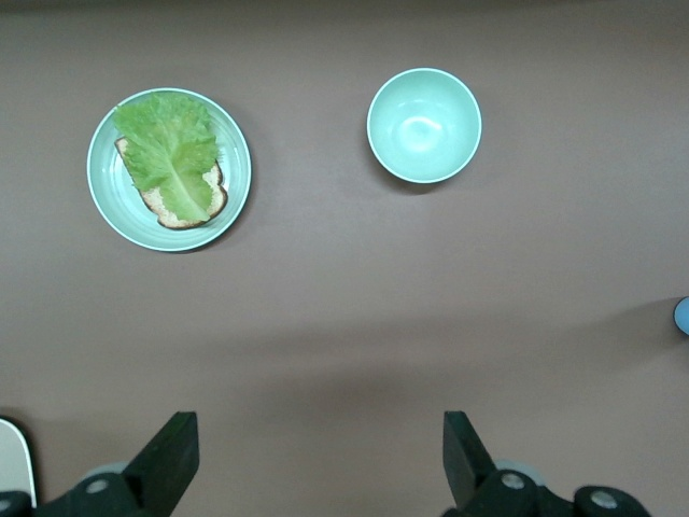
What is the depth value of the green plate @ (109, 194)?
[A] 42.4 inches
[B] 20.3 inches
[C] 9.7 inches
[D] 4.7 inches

[B]

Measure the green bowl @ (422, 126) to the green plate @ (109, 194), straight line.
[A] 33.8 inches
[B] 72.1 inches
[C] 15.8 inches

[C]

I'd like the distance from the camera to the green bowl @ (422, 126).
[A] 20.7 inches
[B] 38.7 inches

[A]

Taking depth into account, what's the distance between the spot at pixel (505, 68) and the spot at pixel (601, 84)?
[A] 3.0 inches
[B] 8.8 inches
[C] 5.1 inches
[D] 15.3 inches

[C]

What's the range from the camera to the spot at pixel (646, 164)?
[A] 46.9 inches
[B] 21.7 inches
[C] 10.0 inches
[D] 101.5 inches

[B]

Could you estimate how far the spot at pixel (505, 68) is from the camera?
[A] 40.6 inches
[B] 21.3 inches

[B]

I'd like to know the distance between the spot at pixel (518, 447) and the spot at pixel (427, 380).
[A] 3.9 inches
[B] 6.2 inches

[B]

